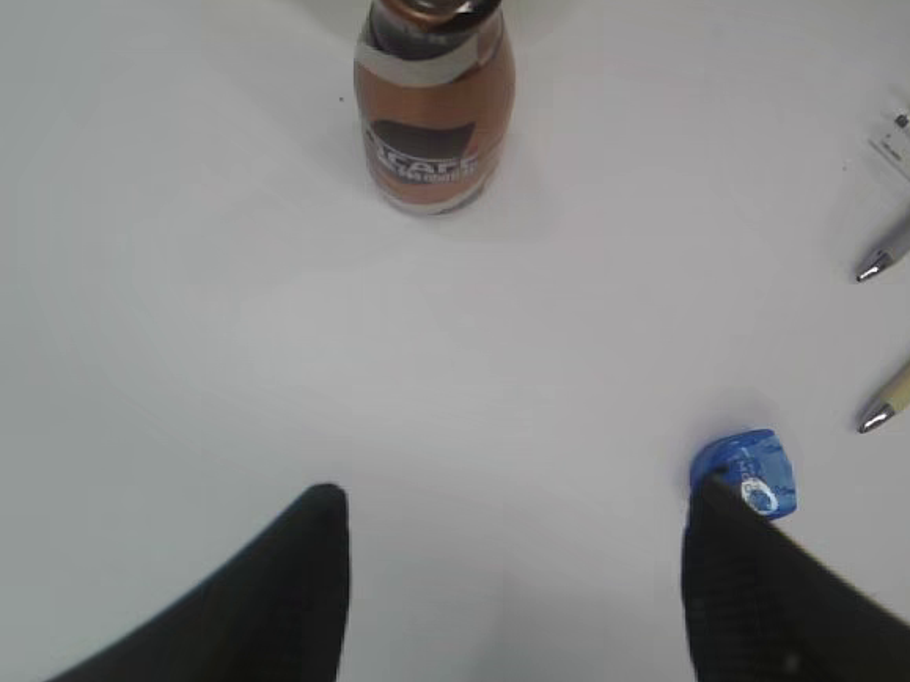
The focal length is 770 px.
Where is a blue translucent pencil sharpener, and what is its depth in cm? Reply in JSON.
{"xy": [748, 462], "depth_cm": 32.0}
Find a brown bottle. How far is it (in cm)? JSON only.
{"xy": [434, 57], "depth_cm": 22.7}
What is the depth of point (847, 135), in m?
0.370
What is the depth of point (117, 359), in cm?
31.7
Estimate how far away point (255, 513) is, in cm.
31.3
